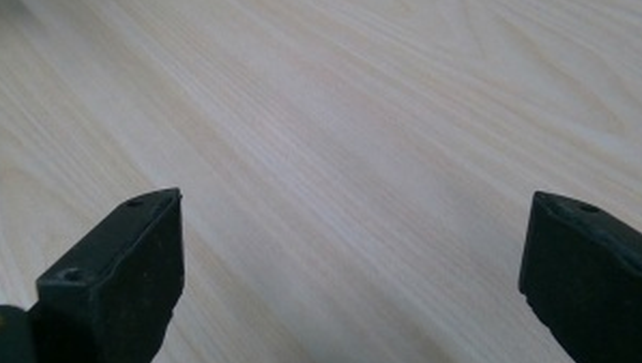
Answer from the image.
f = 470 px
### What is the distance between the camera and the spot at pixel (x=398, y=18)? Measure in centimetres.
20.1

### Now determine: the spot at pixel (x=16, y=245) or the spot at pixel (x=13, y=97), which is farther from the camera?
spot at pixel (x=13, y=97)

### Which one is more in the foreground, the spot at pixel (x=409, y=357) or the spot at pixel (x=82, y=18)?
spot at pixel (x=409, y=357)

### What's the depth of the spot at pixel (x=267, y=190) in this frame? Measure in centimetres.
15.8

### Distance from camera to the spot at pixel (x=428, y=220): does it exceed 40 cm?
No.

### how far is it the spot at pixel (x=267, y=190) to the spot at pixel (x=398, y=18)
Measure in centimetres.
9.9

